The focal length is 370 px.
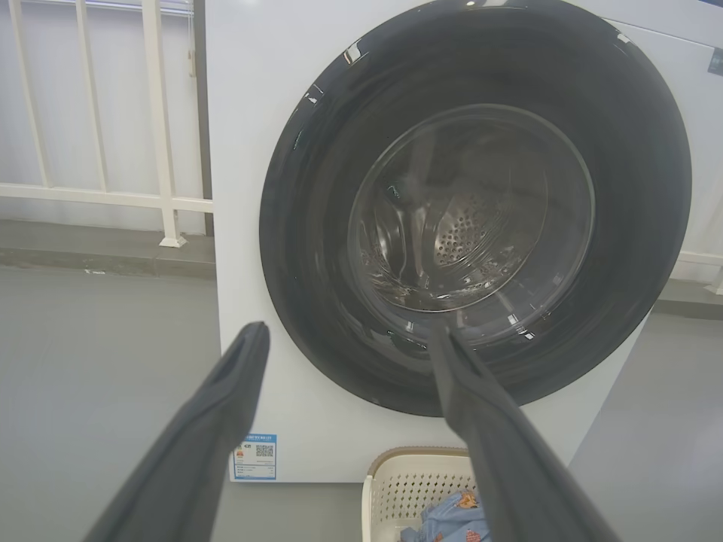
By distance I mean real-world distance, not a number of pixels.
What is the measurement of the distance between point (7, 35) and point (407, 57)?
1.42m

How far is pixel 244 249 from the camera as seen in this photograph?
0.43m

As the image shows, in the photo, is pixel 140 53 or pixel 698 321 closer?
pixel 140 53

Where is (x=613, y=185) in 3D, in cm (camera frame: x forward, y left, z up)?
(42.2, -28.5, 9.7)

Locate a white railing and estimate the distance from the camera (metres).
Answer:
(28,189), 1.250 metres

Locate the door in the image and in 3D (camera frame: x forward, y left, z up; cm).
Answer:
[314,248], at (42.8, 5.4, 2.5)

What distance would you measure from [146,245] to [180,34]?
27.89 inches

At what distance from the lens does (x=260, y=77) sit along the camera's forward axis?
0.37m

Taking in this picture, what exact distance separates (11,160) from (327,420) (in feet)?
4.76

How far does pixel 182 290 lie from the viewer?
1.23 m

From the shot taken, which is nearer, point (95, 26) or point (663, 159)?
point (663, 159)

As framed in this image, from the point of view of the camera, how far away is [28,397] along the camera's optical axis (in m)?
0.74

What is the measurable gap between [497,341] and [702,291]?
165.6 centimetres

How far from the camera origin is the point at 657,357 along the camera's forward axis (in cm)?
117.4

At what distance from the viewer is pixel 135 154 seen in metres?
1.27

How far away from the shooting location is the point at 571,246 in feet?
1.58

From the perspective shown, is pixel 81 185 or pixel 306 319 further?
pixel 81 185

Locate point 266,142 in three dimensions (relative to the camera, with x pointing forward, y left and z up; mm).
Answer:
(393, 99, 133)

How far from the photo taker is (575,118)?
0.39m
